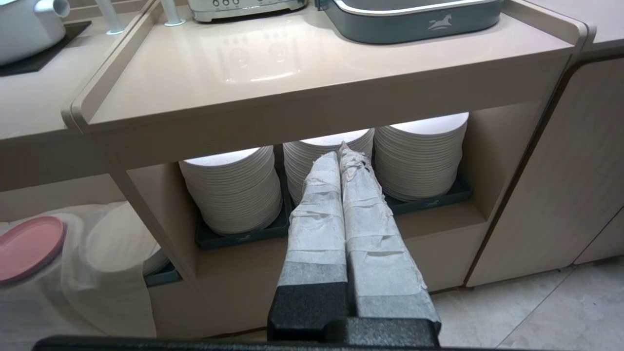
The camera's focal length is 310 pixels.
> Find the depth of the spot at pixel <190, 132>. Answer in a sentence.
The scene depth at the spot at pixel <190, 132> is 51.1 cm.
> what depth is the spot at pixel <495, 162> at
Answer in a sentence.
In this image, the depth of the spot at pixel <495, 162> is roughly 78.3 cm.
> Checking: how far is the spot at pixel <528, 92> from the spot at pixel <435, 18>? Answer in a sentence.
The straight-line distance between the spot at pixel <528, 92> and the spot at pixel <435, 18> is 22.5 cm.
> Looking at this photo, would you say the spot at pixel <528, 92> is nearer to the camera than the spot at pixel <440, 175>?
Yes
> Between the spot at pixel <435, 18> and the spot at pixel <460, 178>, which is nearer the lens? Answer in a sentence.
Comparing the spot at pixel <460, 178> with the spot at pixel <435, 18>, the nearer to the camera is the spot at pixel <435, 18>.
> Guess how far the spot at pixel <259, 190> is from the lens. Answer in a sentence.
The camera is separated from the spot at pixel <259, 190> by 81.0 cm.
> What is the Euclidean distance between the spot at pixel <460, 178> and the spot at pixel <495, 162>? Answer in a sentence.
A string stretched from the spot at pixel <460, 178> to the spot at pixel <495, 162> would measure 14.9 cm.
